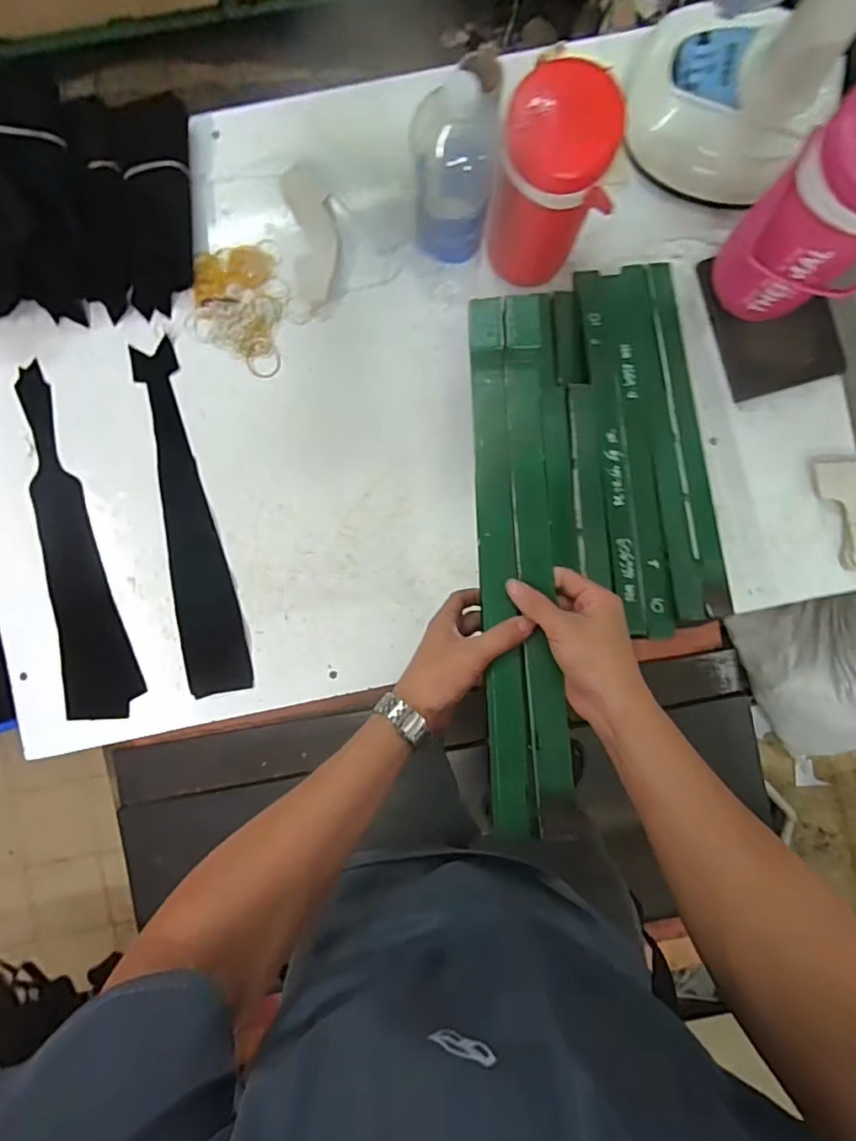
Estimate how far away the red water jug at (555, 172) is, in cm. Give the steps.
Opposite edges: (574, 56), (537, 288)
Real span ≈ 27.8 cm
Span in the image = √((574 − 537)² + (288 − 56)²) = 235 px
Focal length ≈ 550 px
Distance from the camera = focal length × real span ÷ span in the image = 550 × 27.8 ÷ 235 = 65.1 cm
